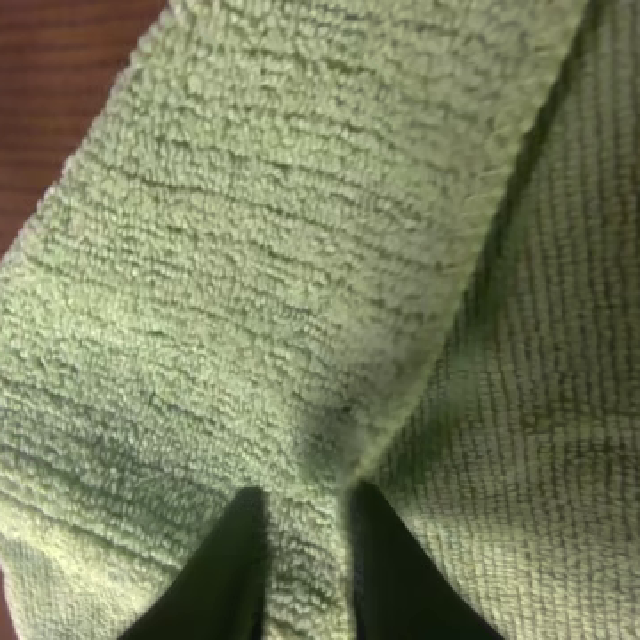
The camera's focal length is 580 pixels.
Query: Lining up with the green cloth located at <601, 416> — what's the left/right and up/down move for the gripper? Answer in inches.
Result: right 1.6, up 1.0
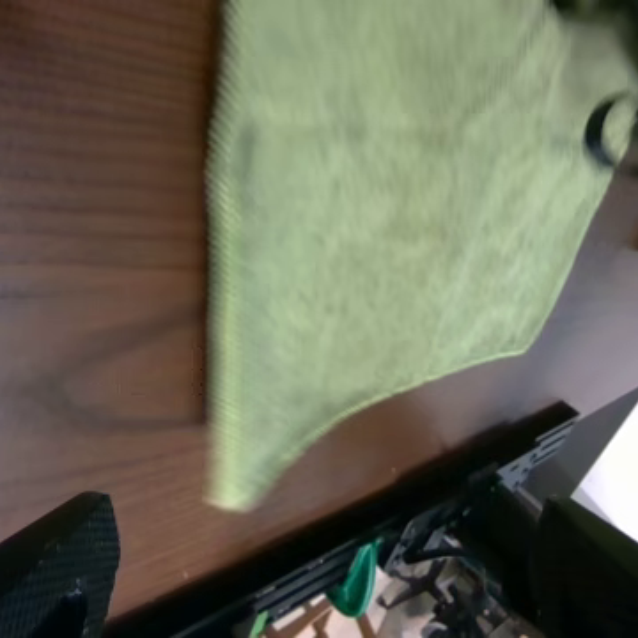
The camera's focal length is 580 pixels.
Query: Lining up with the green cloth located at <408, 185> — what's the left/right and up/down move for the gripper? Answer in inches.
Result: right 1.5, up 0.6
